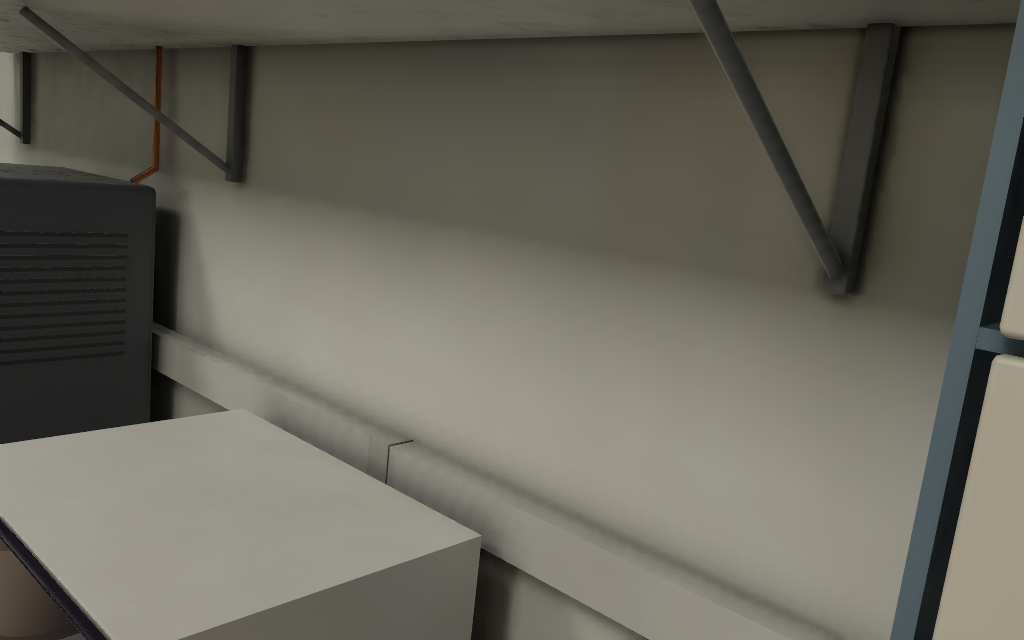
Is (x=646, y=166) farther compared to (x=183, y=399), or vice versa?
(x=183, y=399)

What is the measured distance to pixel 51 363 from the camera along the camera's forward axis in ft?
3.404

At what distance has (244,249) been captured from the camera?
103.1 cm

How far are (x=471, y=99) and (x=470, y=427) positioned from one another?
0.295 meters

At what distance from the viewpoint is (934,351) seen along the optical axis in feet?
1.625

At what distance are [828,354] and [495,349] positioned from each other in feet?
0.980

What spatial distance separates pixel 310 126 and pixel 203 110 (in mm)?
245

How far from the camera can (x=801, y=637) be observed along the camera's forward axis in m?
0.540

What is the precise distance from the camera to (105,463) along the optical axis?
74.5 centimetres

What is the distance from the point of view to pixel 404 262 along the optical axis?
2.701 feet

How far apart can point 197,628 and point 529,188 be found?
1.346 feet

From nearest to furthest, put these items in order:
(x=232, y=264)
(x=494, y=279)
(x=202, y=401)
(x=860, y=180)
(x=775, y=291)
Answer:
1. (x=860, y=180)
2. (x=775, y=291)
3. (x=494, y=279)
4. (x=232, y=264)
5. (x=202, y=401)

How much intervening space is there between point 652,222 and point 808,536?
0.243 meters

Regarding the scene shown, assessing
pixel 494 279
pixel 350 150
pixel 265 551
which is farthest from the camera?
pixel 350 150

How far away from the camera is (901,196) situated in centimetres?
50.3

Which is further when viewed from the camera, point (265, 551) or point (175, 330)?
point (175, 330)

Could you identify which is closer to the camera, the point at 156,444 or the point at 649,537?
the point at 649,537

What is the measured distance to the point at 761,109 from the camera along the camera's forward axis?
403 mm

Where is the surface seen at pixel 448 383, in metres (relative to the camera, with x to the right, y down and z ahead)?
(-0.059, 0.059, 0.790)

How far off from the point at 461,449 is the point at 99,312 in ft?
1.862

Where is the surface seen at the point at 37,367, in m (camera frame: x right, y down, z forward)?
(-0.578, 0.058, 1.027)

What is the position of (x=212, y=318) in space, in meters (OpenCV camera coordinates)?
(-0.389, -0.002, 1.097)

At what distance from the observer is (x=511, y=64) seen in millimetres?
712
